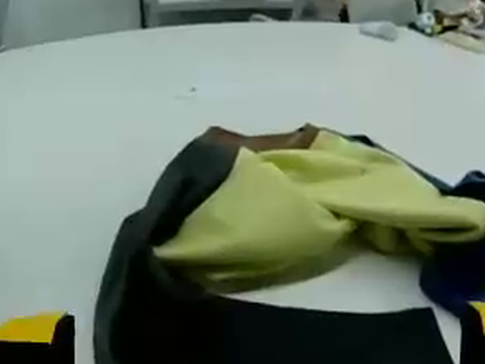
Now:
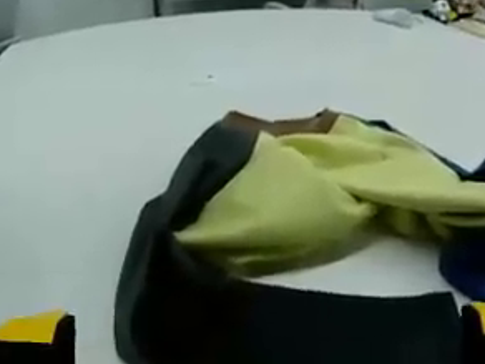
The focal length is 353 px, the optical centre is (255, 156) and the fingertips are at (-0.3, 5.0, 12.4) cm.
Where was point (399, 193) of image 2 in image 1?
[379, 209]
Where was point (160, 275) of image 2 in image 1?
[138, 291]
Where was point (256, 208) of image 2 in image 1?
[234, 224]
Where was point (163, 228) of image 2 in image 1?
[142, 244]
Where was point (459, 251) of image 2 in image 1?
[439, 267]
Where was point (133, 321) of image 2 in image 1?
[112, 336]
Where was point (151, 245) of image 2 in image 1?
[129, 261]
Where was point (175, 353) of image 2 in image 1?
out of view
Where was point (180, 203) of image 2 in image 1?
[158, 219]
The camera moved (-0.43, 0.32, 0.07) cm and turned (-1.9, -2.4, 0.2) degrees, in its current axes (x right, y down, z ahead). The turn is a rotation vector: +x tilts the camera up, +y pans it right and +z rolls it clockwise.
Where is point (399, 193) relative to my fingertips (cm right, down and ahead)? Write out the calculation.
In image 1: (379, 209)
Lens distortion: small
Corrected for the turn = (379, 209) rotated by (1.9, 2.4, -0.2) degrees = (395, 197)
Parallax in x = 395 − 399 = -4 px, too small to triangulate
Depth ≈ 23.6 cm
Right of the camera ≈ 10.3 cm
Down from the camera ≈ 2.7 cm
From the fingertips = (right, down, depth) − fingertips = (10.3, 2.7, 23.6) − (-0.3, 5.0, 12.4) = (10.6, -2.3, 11.2) cm
If I closed now, would that point be between the fingertips? no
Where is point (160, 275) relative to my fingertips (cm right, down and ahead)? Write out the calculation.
In image 1: (138, 291)
Lens distortion: too large to triangulate
Depth ≈ 17.6 cm
Right of the camera ≈ -5.1 cm
Down from the camera ≈ 6.3 cm
From the fingertips = (right, down, depth) − fingertips = (-5.1, 6.3, 17.6) − (-0.3, 5.0, 12.4) = (-4.8, 1.3, 5.2) cm
If I closed now, would that point be between the fingertips? no
